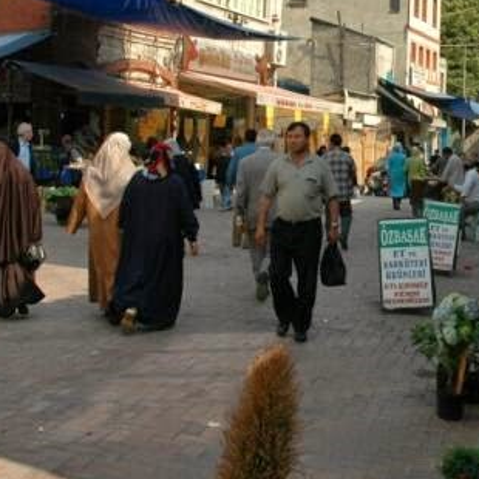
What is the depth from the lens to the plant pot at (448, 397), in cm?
605.9
